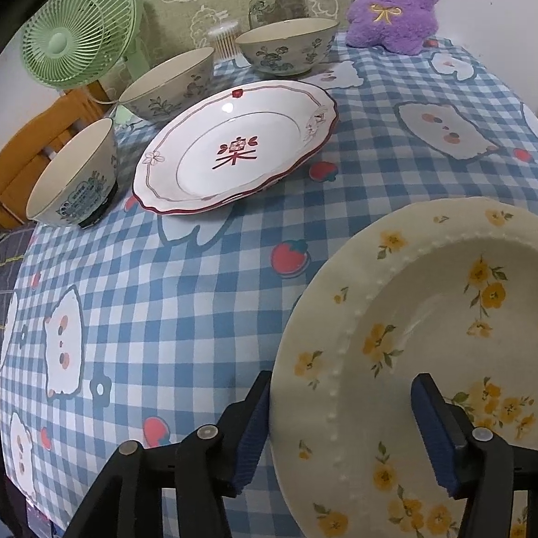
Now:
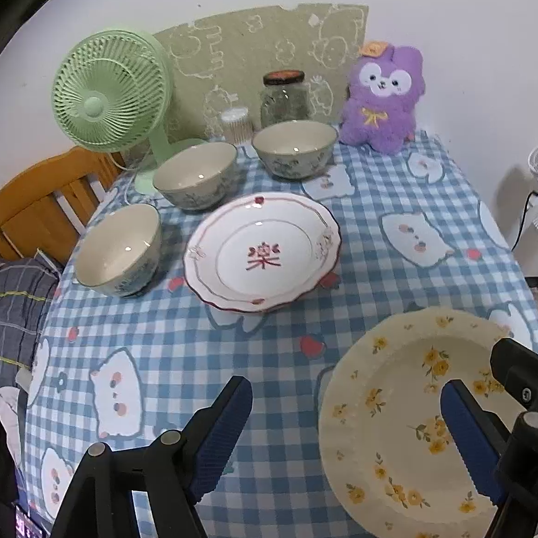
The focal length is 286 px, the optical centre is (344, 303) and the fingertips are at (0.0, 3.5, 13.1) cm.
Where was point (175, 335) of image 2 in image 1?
[121, 260]
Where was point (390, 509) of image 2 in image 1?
out of view
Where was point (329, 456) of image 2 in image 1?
[285, 449]
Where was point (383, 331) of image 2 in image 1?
[398, 223]
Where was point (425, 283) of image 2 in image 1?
[463, 178]
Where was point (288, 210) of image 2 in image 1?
[272, 99]
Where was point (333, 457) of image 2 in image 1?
[292, 452]
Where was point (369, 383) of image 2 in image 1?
[369, 311]
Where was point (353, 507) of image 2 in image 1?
out of view
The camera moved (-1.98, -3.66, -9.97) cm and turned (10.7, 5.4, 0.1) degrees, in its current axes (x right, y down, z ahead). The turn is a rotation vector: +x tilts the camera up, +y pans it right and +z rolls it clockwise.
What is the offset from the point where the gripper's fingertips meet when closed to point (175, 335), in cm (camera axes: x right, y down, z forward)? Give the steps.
Match in image 1: (121, 260)
Lens distortion: too large to triangulate
Depth ≈ 26.7 cm
Right of the camera ≈ -18.2 cm
Down from the camera ≈ 3.4 cm
Offset = (right, down, depth) − fingertips = (-18.2, 3.4, 26.7) − (0.0, 3.5, 13.1) = (-18.2, -0.1, 13.6) cm
Would the fingertips close on that exact spot? no
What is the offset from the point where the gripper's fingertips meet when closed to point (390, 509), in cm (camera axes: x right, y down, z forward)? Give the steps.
Match in image 1: out of view, so can't triangulate
Depth ≈ 16.3 cm
Right of the camera ≈ 3.3 cm
Down from the camera ≈ 14.7 cm
Offset = (right, down, depth) − fingertips = (3.3, 14.7, 16.3) − (0.0, 3.5, 13.1) = (3.3, 11.2, 3.2) cm
Would the fingertips close on that exact spot? no
